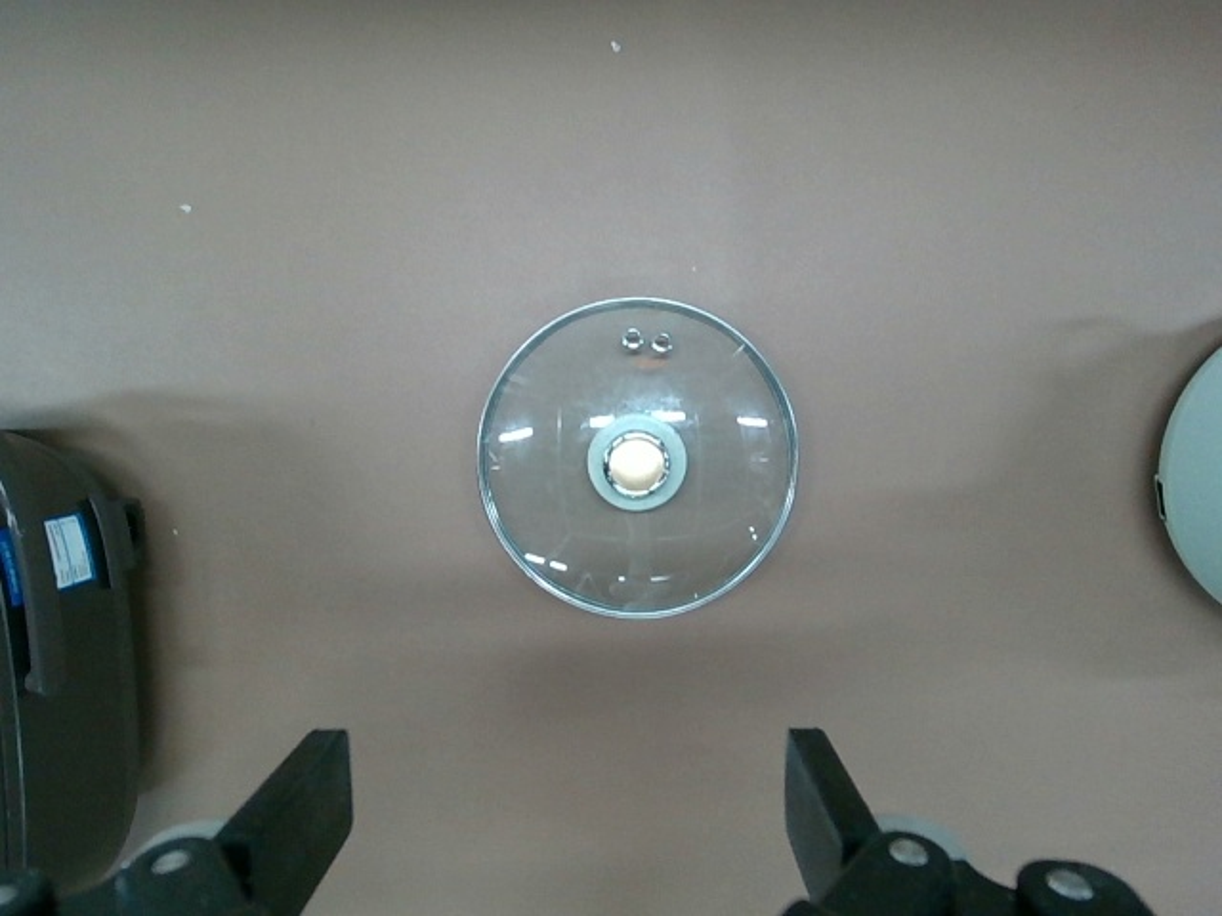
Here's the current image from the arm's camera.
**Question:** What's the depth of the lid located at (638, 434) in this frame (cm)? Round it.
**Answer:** That's 51 cm.

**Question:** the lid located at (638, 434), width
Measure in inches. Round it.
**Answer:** About 9 in, judging by the image.

